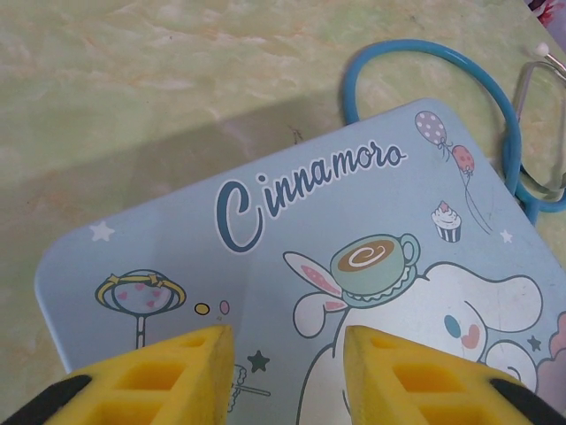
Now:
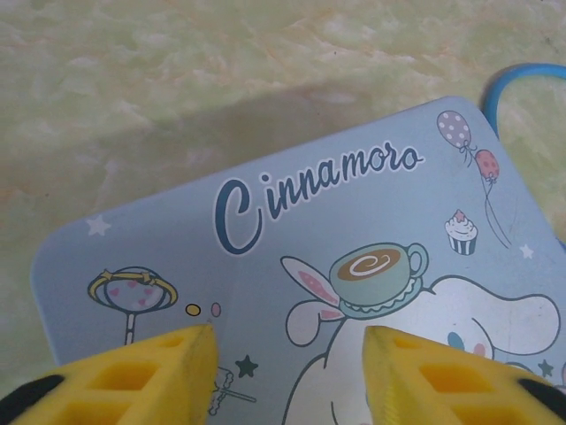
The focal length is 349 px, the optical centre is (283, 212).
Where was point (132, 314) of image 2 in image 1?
moved
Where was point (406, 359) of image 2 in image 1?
on the gripper
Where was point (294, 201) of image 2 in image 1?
moved
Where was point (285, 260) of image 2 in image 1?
moved
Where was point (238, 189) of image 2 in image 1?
moved
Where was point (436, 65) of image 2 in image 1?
[290, 46]
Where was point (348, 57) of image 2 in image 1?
[186, 42]
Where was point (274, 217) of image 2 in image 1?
moved
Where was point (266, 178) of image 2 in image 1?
moved
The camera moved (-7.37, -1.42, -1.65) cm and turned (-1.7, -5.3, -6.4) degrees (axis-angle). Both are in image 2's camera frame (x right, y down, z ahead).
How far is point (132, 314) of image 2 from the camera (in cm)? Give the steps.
Match in image 1: it moved, so can't triangulate
Estimated depth: about 10.3 cm
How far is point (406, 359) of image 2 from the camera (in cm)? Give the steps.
Match in image 1: it moves with the camera, so can't triangulate
Estimated depth: about 7.0 cm
